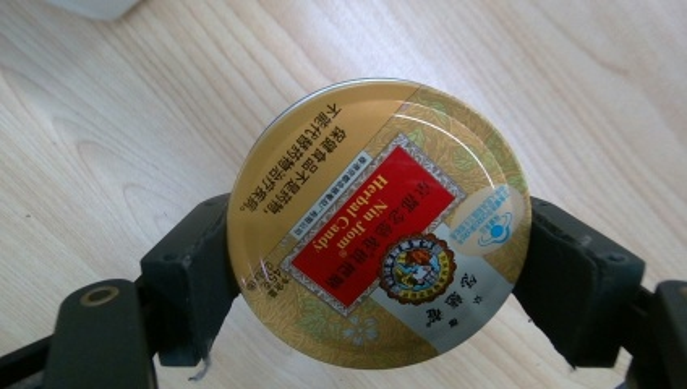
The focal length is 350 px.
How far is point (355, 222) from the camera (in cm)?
7.7
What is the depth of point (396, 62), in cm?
16.9
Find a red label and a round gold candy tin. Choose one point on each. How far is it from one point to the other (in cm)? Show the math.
Red label: at (399, 200), depth ≈ 7.6 cm
Round gold candy tin: at (378, 222), depth ≈ 7.7 cm
Offset in the image plane ≈ 0.7 cm
Depth offset = 7.7 - 7.6 = 0.1 cm
Distance = √(offset in the image plane² + depth offset²) = √(0.7² + 0.1²) = 0.7 cm
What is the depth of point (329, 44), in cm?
16.7
